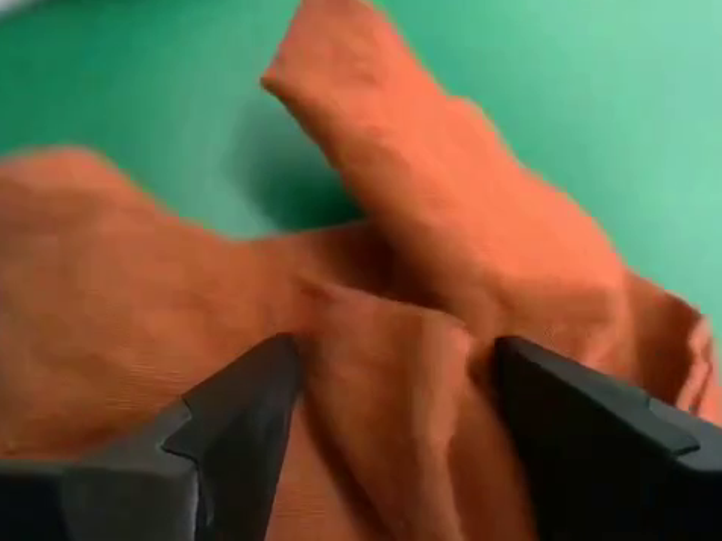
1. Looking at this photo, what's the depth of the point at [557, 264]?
About 4.3 inches.
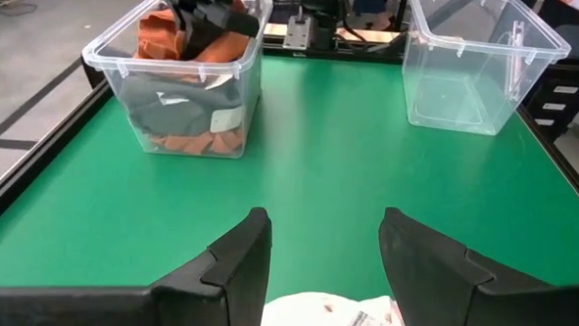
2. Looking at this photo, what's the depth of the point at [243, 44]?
About 16.3 inches.
